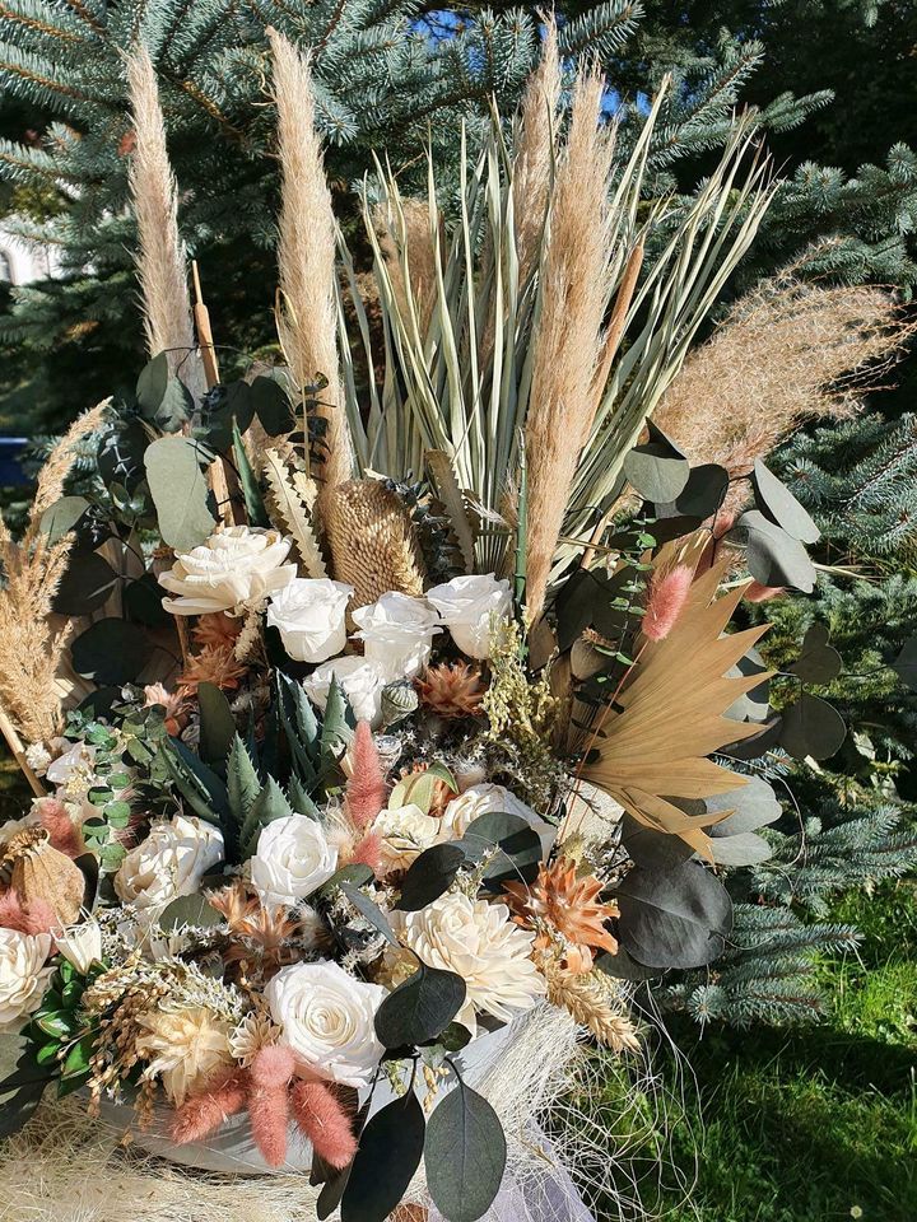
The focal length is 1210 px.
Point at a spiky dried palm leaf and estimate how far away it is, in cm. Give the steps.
Location: (679, 717)
Opposite edges: (648, 826), (725, 561)
Size in pixels = sqrt((725 - 648)^2 + (826 - 561)^2) = 276 px
Physical size ≈ 15.0 cm
Distance from the camera = focal length * physical size / size in pixels = 1210 * 15.0 / 276 = 65.8 cm
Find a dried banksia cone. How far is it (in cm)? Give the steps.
Location: (372, 540)
Opposite edges: (344, 484), (399, 592)
Size in pixels = sqrt((399 - 344)^2 + (592 - 484)^2) = 121 px
Physical size ≈ 7.3 cm
Distance from the camera = focal length * physical size / size in pixels = 1210 * 7.3 / 121 = 73.0 cm
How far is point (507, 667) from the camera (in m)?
0.660
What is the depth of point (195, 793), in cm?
68.1
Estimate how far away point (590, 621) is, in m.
0.700
